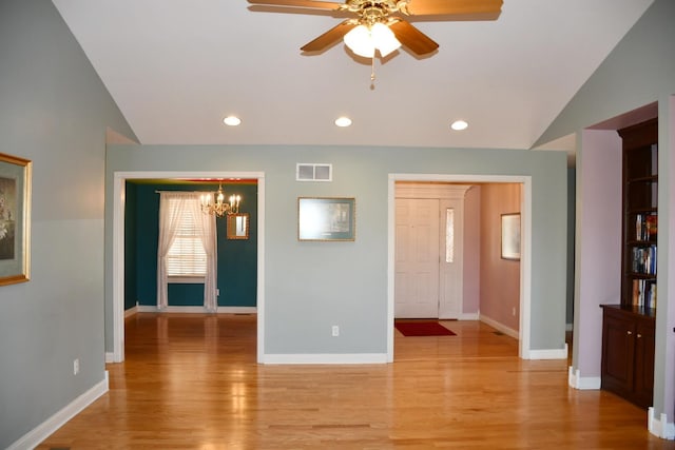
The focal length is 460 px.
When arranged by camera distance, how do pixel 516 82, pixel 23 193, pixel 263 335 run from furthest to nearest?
pixel 263 335 → pixel 516 82 → pixel 23 193

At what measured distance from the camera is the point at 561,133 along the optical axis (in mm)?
4855

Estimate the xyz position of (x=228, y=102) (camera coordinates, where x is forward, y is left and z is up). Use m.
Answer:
(4.60, 1.10, 1.23)

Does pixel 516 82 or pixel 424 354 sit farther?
pixel 424 354

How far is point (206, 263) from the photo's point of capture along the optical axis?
870cm

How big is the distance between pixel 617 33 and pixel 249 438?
444 centimetres

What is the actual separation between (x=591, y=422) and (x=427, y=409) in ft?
4.37

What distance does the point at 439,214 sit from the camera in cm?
802

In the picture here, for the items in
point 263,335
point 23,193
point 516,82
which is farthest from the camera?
point 263,335

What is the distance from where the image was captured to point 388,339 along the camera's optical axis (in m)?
5.34

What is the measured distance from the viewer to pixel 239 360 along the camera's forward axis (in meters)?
5.42

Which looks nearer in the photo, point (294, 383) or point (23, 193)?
point (23, 193)

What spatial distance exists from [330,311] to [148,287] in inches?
193

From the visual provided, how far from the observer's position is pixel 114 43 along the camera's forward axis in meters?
3.85

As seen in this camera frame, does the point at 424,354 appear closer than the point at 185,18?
No

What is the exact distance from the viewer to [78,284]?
3934 mm

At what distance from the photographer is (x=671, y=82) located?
3359 millimetres

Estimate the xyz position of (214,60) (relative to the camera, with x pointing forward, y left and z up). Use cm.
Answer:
(404, 109, 146)

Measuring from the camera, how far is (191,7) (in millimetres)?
3500

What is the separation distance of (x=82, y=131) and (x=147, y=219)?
5.01 metres

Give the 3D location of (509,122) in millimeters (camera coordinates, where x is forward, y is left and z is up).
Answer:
(4969, -1878, 1114)

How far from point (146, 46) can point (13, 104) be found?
121 cm

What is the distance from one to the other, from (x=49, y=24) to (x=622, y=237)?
542cm
